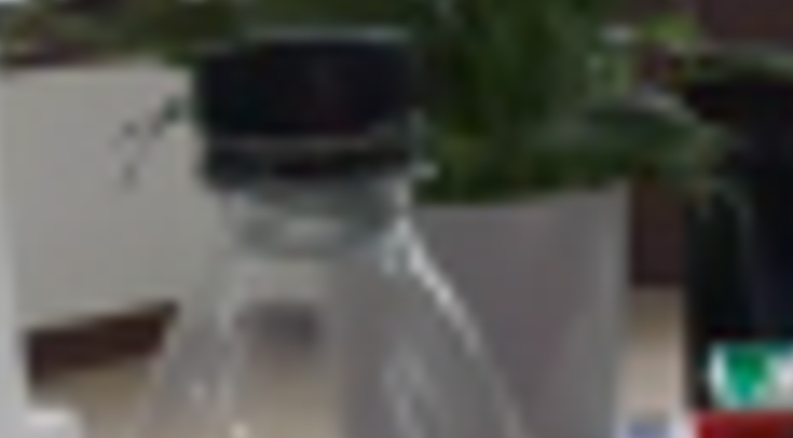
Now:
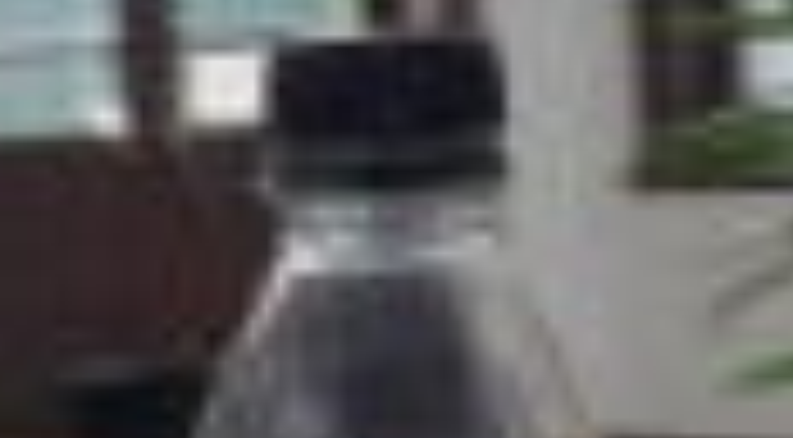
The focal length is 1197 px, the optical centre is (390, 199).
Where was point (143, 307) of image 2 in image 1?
hidden
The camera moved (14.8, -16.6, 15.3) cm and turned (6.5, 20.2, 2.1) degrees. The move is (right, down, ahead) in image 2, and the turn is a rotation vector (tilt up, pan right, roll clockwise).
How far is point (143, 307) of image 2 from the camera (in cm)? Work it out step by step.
Same point in image 1: hidden, so can't triangulate
Depth ≈ 352.9 cm
